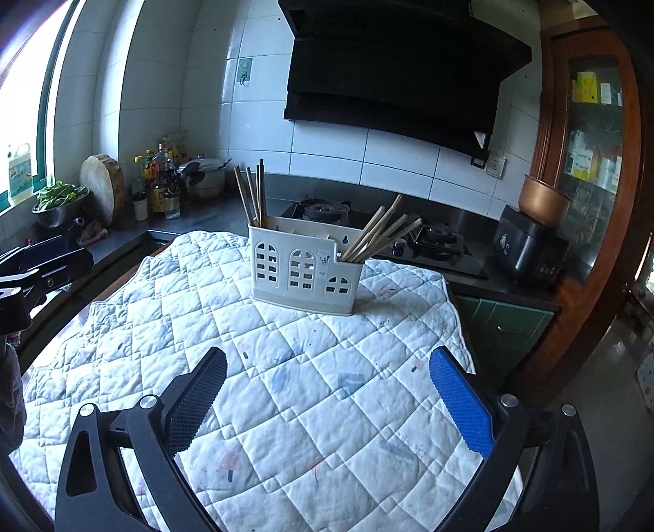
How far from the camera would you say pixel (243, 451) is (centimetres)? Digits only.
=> 22.0
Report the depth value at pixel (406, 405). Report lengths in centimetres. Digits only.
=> 29.7
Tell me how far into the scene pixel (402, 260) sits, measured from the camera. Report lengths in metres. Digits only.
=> 0.729
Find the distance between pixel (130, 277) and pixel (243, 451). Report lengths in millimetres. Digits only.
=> 484
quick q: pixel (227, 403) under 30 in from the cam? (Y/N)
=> Y
